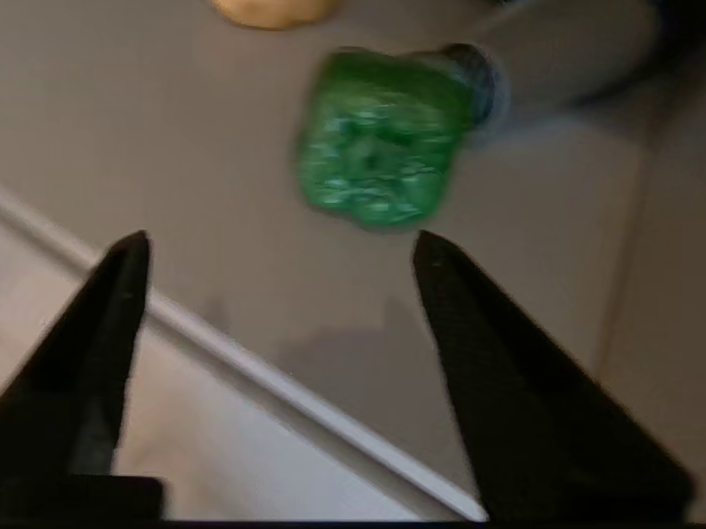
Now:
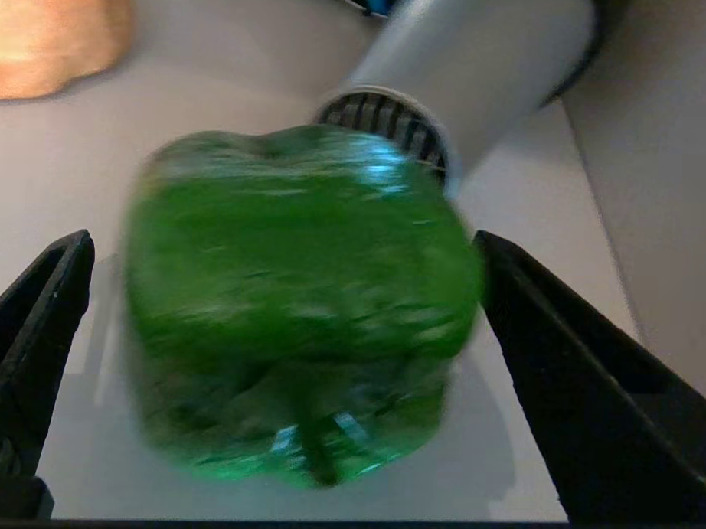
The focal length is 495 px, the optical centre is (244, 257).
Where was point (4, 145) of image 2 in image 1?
[248, 52]
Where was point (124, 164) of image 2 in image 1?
[311, 75]
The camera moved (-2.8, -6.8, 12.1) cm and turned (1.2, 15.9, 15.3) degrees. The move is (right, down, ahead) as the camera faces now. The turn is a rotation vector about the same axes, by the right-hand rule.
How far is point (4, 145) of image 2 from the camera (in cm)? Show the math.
In image 1: (248, 52)
Lens distortion: small
Corrected for the turn = (248, 52) rotated by (-1.2, -15.9, -15.3) degrees = (53, 79)
Parallax in y = 79 - 145 = -66 px
Pixels from centre = 79 - 257 = -178 px
Depth = (focal length · move down - pixels from centre · move ahead) / parallax = (495 · (-6.8) - (-178) · 12.1) / (-66) = (-3366 - (-2153.8)) / (-66) = -1212.2 / (-66) = 18.4 cm
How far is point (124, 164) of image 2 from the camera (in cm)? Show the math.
In image 1: (311, 75)
Lens distortion: small
Corrected for the turn = (311, 75) rotated by (-1.2, -15.9, -15.3) degrees = (125, 91)
Parallax in y = 91 - 164 = -73 px
Pixels from centre = 91 - 257 = -166 px
Depth = (focal length · move down - pixels from centre · move ahead) / parallax = (495 · (-6.8) - (-166) · 12.1) / (-73) = (-3366 - (-2008.6)) / (-73) = -1357.4 / (-73) = 18.6 cm
